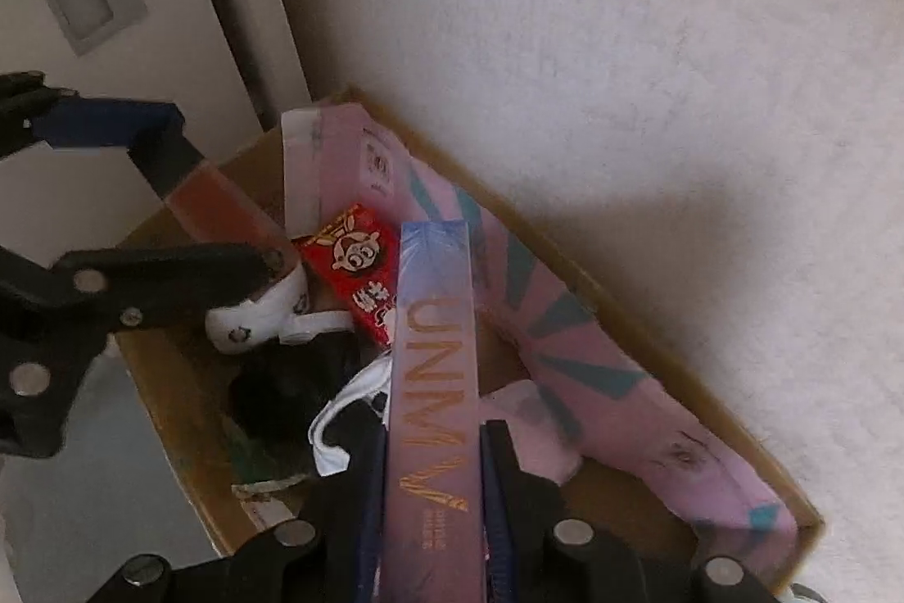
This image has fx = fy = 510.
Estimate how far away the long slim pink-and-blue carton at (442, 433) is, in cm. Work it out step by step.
True size ≈ 2.1 cm
Edge pixels: (388, 433), (479, 433)
Size in pixels = 479 - 388 = 91 px
Depth = focal length · true size / size in pixels = 510 · 2.1 / 91 = 11.8 cm
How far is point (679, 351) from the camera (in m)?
0.197
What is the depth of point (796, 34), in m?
0.086
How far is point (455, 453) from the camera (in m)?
0.112
